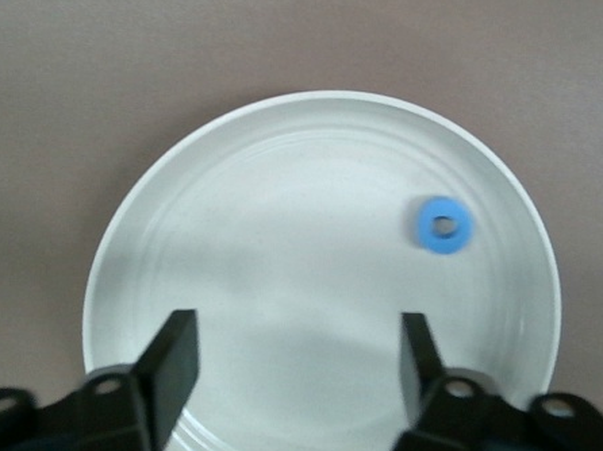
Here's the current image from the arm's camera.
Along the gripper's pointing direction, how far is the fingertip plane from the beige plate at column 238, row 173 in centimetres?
Approximately 6.1 cm.
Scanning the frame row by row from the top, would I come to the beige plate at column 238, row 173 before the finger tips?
Yes.
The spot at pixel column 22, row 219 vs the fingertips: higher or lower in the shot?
Higher.
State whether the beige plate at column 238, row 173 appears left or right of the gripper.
Left.
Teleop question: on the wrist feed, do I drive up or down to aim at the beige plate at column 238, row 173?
Up.
